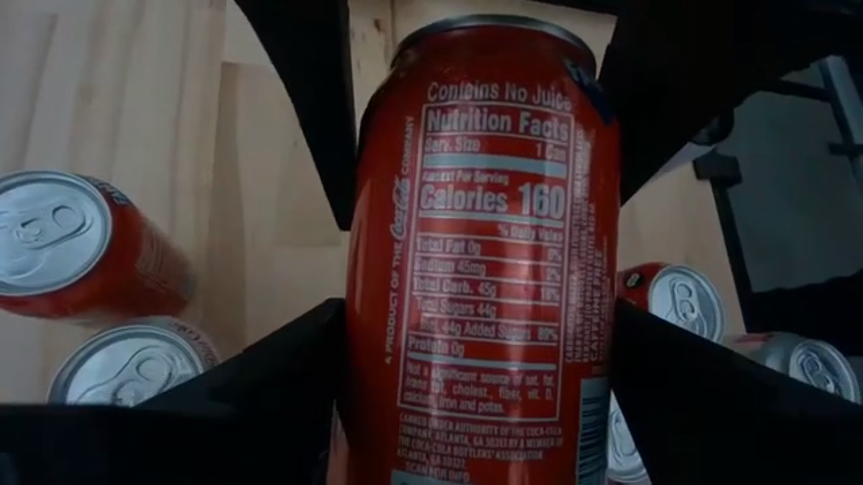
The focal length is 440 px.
the way the silver can seen at (807, 359) has to move sideways to be horizontally centred in the shot: left.
To reach the red can seen at (483, 244), the silver can seen at (807, 359) would have to move horizontally in the image, toward the left.
toward the silver can seen at (807, 359), the camera-relative depth direction for the red can seen at (483, 244): farther
the on-screen vertical direction for getting the silver can seen at (807, 359) to the red can seen at (483, 244) is up
